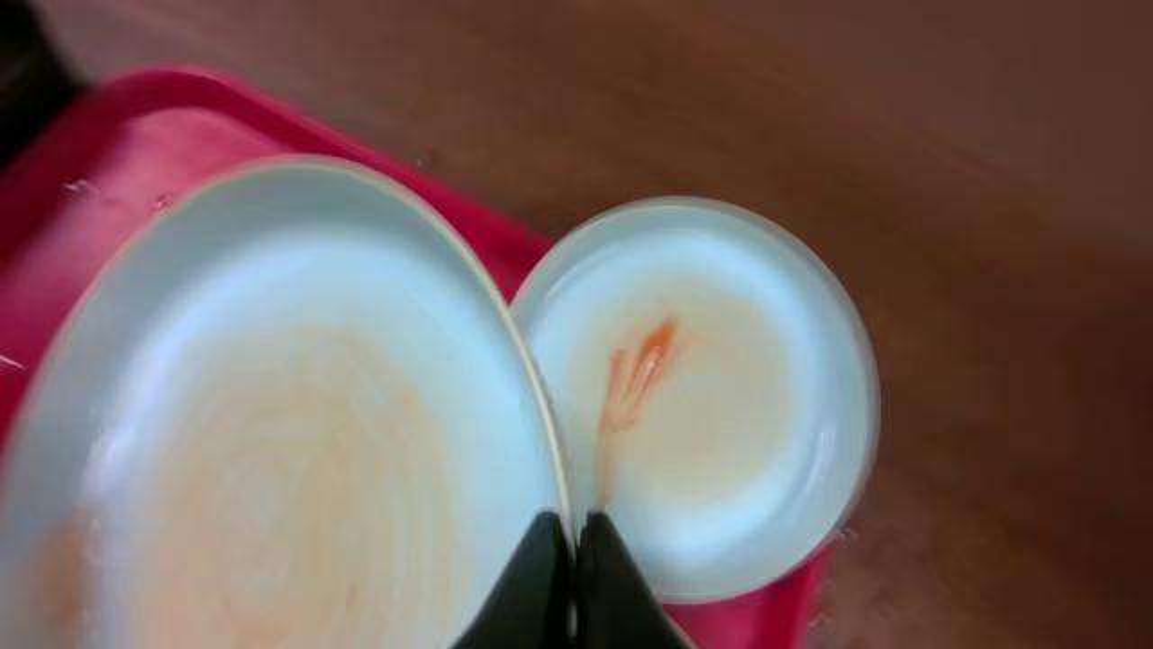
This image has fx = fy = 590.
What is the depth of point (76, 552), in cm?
13.9
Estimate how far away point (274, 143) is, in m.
0.29
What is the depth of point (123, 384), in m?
0.15
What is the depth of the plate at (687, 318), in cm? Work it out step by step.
Actual size ≈ 18.6 cm
Edges: (654, 201), (764, 582)
Size in the image = √((764 − 654)² + (582 − 201)²) = 397 px
Depth = focal length × actual size ÷ size in the image = 590 × 18.6 ÷ 397 = 27.6 cm
